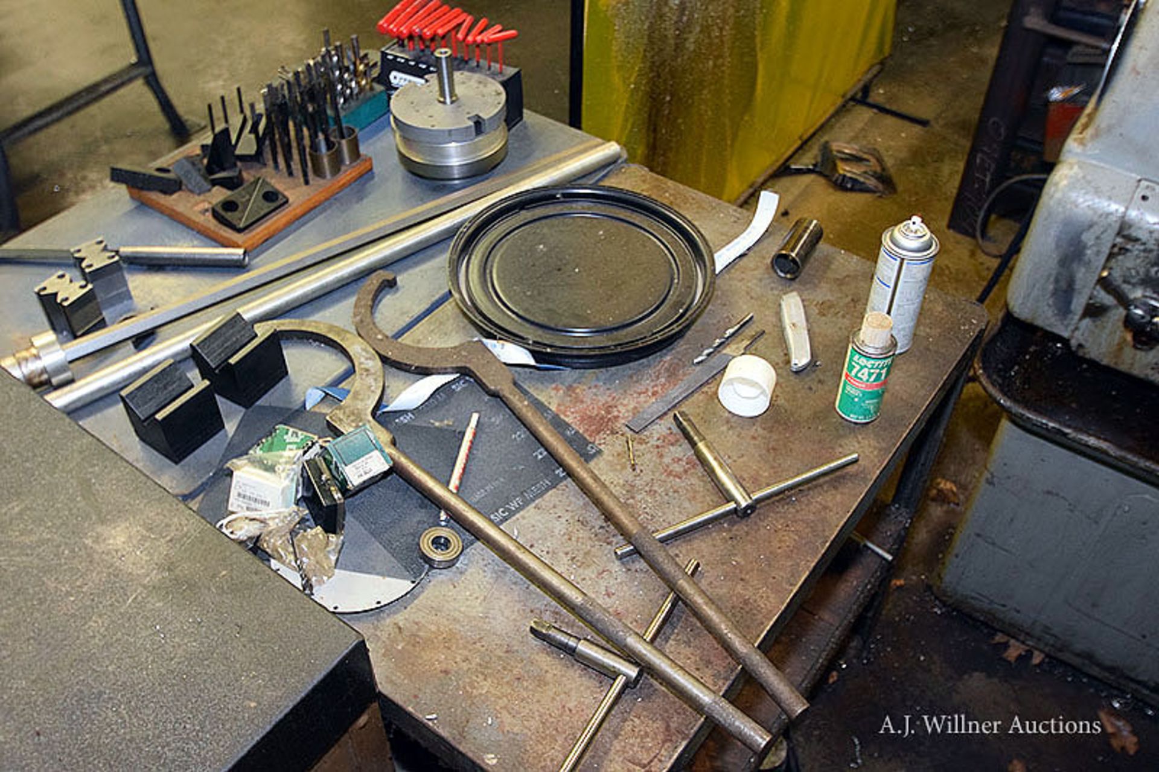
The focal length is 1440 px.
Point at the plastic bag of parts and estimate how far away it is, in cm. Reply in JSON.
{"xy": [288, 541], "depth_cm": 136.3}
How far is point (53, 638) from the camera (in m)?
1.02
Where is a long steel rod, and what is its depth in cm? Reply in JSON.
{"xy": [334, 247], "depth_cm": 164.6}
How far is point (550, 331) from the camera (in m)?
1.53
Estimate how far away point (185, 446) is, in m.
1.45
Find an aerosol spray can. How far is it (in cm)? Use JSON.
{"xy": [903, 276], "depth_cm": 148.7}
